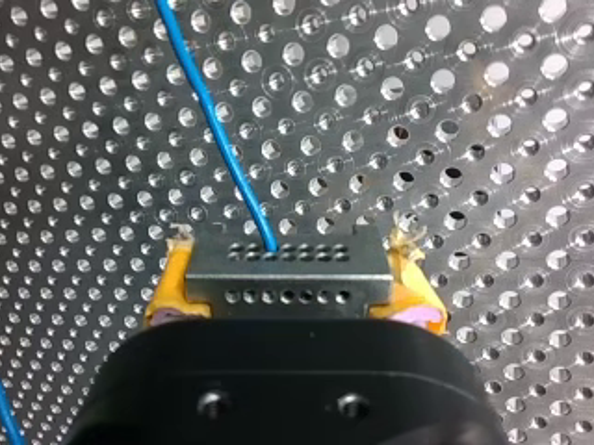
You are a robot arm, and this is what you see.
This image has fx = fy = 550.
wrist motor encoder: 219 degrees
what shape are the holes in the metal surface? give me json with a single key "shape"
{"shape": "round"}
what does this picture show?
a black gripper with worn orange-yellow fingers is at a slotted grey metal piece with a blue cable, over a perforated metal surface.
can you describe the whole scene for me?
a shiny metal surface full of round holes fills the background. at the bottom there's a black gripper body with frayed orange-yellow fingers on either side of a grey metal piece with rows of holes. a blue cable runs from the top down to that piece, and a bit more blue shows at the lower left edge.
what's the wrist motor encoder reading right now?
it's reading 219 degrees.
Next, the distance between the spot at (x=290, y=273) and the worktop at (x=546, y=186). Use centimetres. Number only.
15.3
